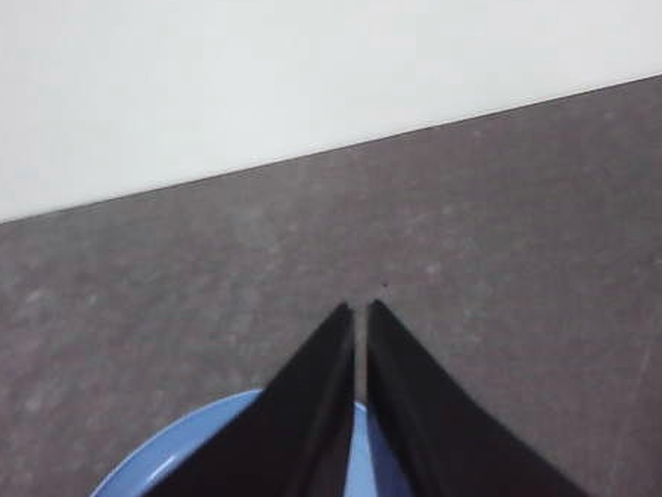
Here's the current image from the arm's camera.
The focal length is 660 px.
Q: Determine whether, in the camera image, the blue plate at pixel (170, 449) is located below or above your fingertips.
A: below
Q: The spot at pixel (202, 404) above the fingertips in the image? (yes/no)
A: no
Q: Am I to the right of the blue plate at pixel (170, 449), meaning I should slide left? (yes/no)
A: yes
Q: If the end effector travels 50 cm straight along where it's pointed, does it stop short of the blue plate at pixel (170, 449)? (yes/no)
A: no
